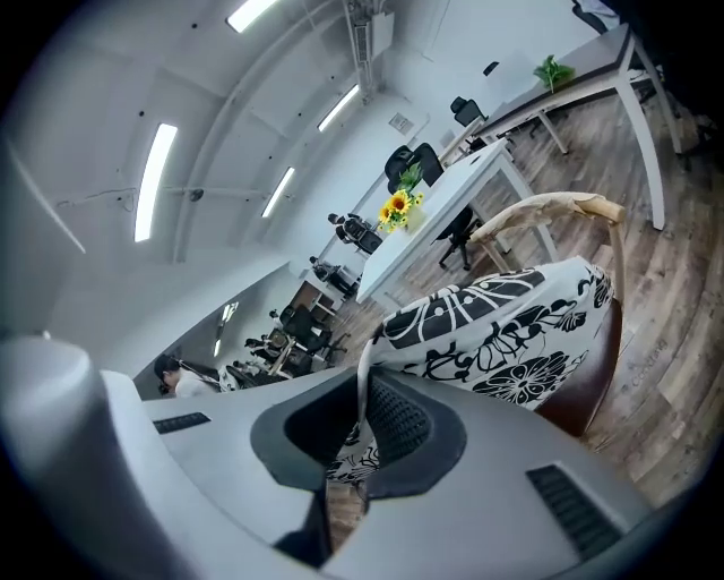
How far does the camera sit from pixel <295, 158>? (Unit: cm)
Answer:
327.6 cm
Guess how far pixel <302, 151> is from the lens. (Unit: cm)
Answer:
332.2 cm
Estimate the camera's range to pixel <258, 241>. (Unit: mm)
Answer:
4558 mm
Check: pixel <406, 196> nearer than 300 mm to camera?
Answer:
no
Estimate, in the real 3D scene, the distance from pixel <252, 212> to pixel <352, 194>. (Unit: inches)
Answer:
102.6 in
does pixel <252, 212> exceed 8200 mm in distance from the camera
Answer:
no
